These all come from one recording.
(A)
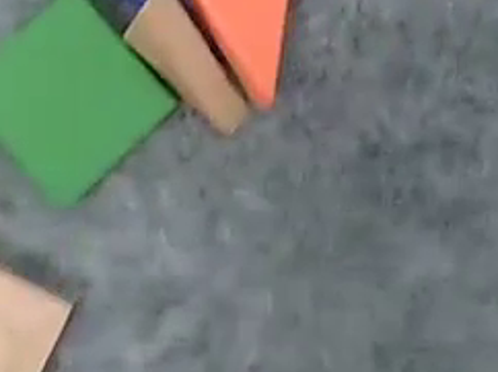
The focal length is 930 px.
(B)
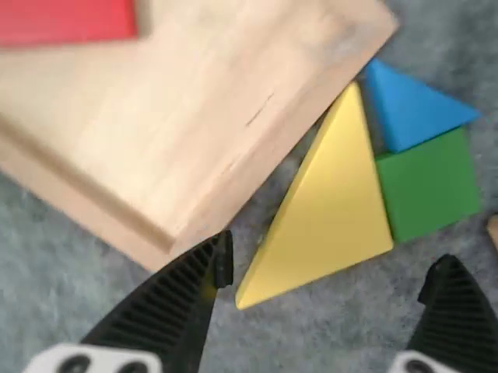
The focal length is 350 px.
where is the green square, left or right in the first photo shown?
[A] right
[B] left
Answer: B
